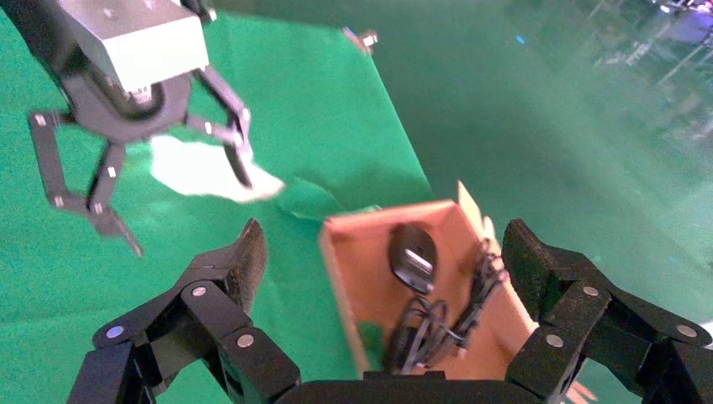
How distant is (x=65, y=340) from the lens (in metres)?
0.306

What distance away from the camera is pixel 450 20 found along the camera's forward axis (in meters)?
2.760

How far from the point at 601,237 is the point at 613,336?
80.11 inches

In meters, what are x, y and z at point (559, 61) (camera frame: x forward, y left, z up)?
(2.931, -1.616, 1.168)

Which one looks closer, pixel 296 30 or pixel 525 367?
pixel 525 367

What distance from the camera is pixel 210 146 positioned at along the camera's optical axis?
47.3cm

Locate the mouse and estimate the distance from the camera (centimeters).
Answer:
(413, 257), 40.2 centimeters

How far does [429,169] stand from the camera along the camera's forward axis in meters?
1.742

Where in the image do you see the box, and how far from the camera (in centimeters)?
(340, 277), 37.5 centimeters

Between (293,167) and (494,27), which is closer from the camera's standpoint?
(293,167)

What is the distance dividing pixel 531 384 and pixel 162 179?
1.462 ft

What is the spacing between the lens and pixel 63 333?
30.9 centimetres

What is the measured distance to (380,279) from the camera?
0.431 meters

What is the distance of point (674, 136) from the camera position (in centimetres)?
271.8

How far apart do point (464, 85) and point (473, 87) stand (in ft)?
0.231

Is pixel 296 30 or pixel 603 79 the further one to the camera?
pixel 603 79

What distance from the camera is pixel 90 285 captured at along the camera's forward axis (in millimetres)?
336

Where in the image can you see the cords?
(433, 325)

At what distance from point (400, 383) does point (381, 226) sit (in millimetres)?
380

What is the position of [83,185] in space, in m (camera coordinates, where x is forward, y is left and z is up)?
(0.390, 0.296, 0.022)
